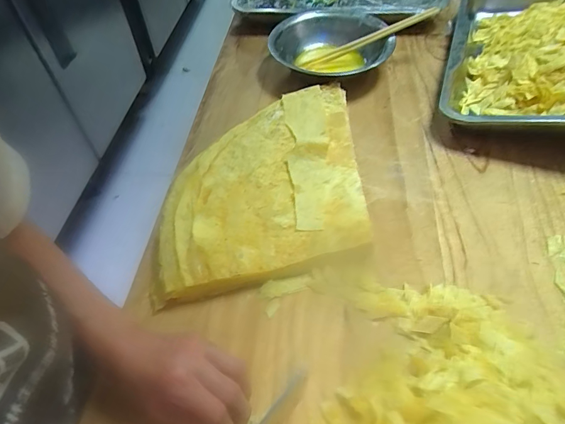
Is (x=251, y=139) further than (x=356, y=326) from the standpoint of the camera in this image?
Yes

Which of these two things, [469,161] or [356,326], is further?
[469,161]

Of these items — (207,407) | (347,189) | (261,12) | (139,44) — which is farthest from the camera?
(139,44)

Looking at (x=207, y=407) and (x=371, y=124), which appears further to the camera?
(x=371, y=124)

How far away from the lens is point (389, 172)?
0.504 m

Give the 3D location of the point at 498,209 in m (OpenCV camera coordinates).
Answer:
(0.254, -0.001, 0.467)

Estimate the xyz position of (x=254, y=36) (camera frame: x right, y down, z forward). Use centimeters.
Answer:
(-5.3, -31.6, 69.2)

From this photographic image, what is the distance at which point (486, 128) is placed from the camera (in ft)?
1.653

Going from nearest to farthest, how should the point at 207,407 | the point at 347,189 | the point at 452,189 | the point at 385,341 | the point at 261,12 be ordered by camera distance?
the point at 207,407
the point at 385,341
the point at 347,189
the point at 452,189
the point at 261,12

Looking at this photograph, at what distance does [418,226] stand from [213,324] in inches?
10.19

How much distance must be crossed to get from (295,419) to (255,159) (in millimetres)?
294

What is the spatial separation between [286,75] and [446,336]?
475 millimetres

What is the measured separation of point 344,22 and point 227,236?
45.3 cm

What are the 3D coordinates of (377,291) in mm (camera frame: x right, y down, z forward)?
(96, 82, 388)

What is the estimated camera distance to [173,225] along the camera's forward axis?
1.347 ft

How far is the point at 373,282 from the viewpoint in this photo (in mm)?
393

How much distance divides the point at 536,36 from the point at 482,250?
0.385 metres

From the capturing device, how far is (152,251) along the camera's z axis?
41.0 cm

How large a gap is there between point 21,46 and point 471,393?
140.3 centimetres

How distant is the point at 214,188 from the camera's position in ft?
1.447

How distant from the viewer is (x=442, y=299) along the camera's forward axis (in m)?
0.375

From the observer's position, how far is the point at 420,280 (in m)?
0.399

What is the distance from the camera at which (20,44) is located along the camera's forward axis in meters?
1.108
